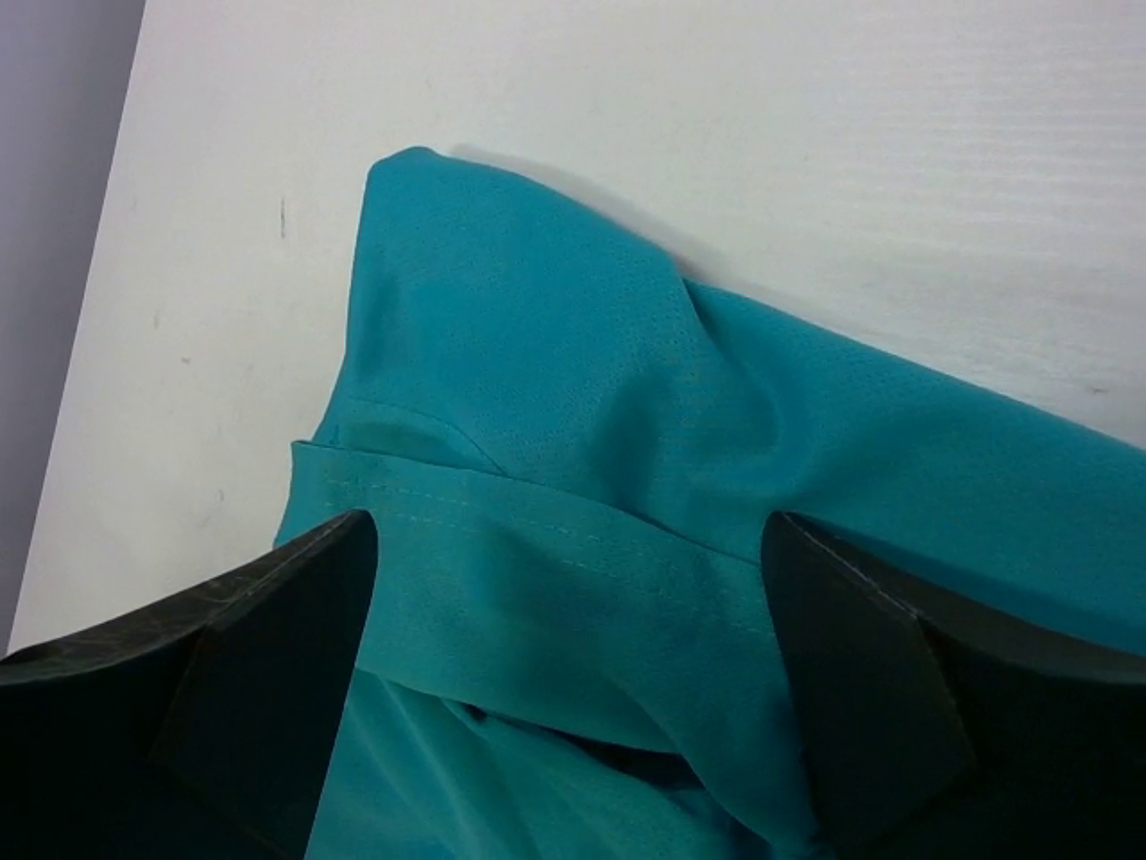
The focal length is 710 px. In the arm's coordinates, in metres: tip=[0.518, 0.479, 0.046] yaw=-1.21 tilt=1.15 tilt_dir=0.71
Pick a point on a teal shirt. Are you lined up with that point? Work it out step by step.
Teal shirt: at (570, 429)
Where the gripper would land, going straight down: (588, 518)
Offset right in the image ≈ -0.004 m
Offset up in the image ≈ 0.020 m
Image right, in the arm's axes = (cos(yaw), sin(yaw)) = (cos(-1.21), sin(-1.21)) = (0.353, -0.936)
Image up, in the arm's axes = (-sin(yaw), cos(yaw)) = (0.936, 0.353)
Move = offset right * image right + offset up * image up = -0.004 * (0.353, -0.936) + 0.020 * (0.936, 0.353) = (0.017, 0.011) m
Target = tip + move = (0.518, 0.479) + (0.017, 0.011) = (0.535, 0.490) m
Distance to move = sqrt(0.017^2 + 0.011^2) = 0.02025 m
Lined up (within 0.02 m)? 0.02025 >= 0.02, so no
